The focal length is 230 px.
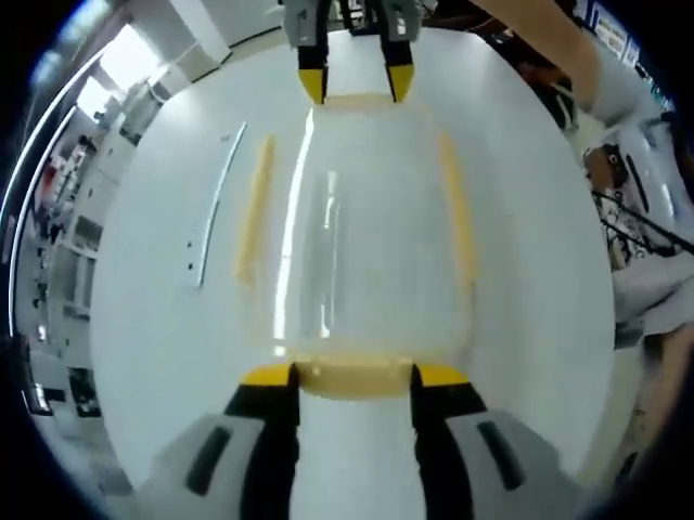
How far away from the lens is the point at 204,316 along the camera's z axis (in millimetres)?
235

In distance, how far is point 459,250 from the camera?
202mm

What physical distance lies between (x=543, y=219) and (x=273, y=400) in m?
0.299

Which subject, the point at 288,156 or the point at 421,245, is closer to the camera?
the point at 421,245

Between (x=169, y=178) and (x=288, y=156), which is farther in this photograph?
(x=169, y=178)

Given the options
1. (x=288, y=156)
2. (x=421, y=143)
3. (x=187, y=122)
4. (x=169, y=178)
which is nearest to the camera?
(x=421, y=143)

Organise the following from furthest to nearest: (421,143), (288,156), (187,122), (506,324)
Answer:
(187,122)
(288,156)
(421,143)
(506,324)

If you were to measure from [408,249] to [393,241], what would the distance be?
0.052 feet

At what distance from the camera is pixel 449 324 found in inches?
7.27

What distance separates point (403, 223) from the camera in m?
0.207

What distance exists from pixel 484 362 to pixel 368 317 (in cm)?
12.1

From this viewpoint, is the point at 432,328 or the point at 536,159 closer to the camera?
the point at 432,328

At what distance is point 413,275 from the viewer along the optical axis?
0.194 metres

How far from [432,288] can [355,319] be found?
72mm

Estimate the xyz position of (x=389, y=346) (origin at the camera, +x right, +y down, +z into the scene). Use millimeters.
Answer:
(32, 73, 183)

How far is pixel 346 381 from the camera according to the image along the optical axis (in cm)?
10.4

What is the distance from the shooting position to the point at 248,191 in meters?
0.270

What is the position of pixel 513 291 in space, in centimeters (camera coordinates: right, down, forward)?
(16.0, 3.1, 18.4)

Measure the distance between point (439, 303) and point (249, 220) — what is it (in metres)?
0.229

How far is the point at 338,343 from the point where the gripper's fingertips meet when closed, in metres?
0.074

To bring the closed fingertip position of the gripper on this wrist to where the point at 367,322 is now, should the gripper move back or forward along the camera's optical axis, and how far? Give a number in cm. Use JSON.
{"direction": "forward", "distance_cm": 6.8}

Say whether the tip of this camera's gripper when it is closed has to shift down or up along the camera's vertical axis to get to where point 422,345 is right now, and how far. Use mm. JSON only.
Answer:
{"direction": "down", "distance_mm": 22}

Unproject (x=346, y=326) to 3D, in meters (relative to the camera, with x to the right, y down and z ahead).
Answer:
(-0.005, 0.059, 0.196)

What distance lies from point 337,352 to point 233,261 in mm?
160

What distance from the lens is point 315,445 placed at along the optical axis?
6.96 inches

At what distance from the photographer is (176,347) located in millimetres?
233

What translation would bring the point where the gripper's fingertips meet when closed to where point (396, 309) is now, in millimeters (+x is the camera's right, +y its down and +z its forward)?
(40, -9, 65)
